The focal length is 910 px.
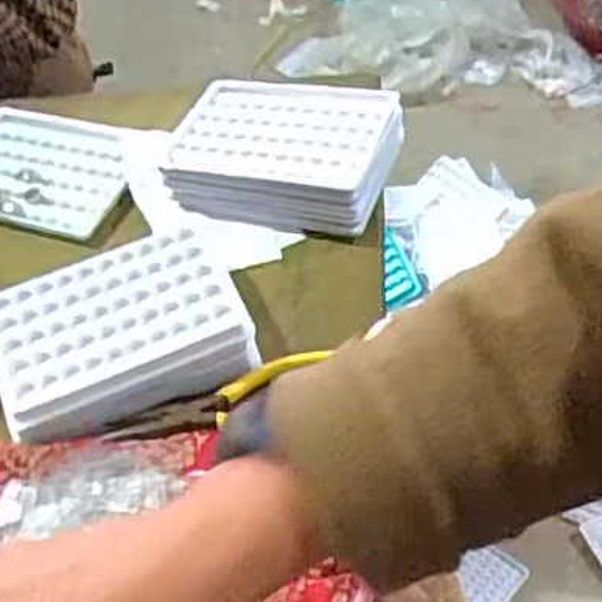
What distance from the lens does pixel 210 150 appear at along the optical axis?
569 mm

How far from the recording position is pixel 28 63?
2.697 feet

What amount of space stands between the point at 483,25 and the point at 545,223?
5.315 feet

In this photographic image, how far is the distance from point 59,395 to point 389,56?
4.713 ft

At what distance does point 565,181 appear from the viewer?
5.518ft

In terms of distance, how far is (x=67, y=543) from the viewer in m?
0.295

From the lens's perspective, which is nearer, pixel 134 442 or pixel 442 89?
pixel 134 442

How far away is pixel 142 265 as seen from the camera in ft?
1.677

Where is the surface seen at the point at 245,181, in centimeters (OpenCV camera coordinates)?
(-3.2, -6.9, 54.9)

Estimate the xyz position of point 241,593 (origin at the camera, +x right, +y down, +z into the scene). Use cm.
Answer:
(-1.9, 9.4, 29.0)

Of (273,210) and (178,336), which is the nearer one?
(178,336)

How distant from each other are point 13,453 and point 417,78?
4.886 ft

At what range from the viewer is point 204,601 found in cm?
28.9

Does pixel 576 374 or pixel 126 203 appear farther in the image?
pixel 126 203

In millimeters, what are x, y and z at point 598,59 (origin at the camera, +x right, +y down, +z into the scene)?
(571, -463, 1752)

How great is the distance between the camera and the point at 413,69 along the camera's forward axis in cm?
180.3

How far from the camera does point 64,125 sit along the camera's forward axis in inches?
25.48

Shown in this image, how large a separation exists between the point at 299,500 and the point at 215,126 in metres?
0.346

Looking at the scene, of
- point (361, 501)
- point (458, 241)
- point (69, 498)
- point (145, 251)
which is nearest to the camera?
point (361, 501)

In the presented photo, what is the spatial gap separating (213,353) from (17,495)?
0.375 ft

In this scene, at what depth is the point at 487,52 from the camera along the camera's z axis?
1822mm

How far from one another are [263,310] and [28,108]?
26.3 centimetres

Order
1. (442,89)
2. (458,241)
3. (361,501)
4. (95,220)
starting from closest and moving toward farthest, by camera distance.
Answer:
(361,501)
(95,220)
(458,241)
(442,89)
